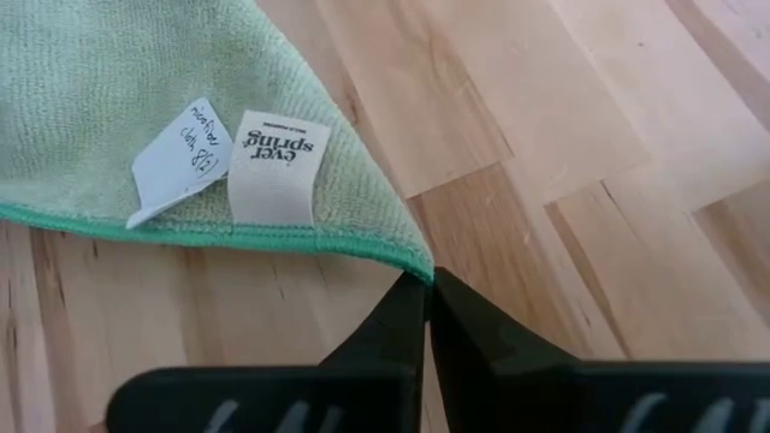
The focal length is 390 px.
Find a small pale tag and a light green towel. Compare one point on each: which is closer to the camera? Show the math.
Small pale tag: pixel (282, 142), depth ≈ 12.9 cm
Light green towel: pixel (111, 61), depth ≈ 15.4 cm
Compare the depths: 12.9 < 15.4
Closer to the camera: small pale tag
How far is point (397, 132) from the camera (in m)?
0.148
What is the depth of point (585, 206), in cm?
13.7
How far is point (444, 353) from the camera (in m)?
0.083
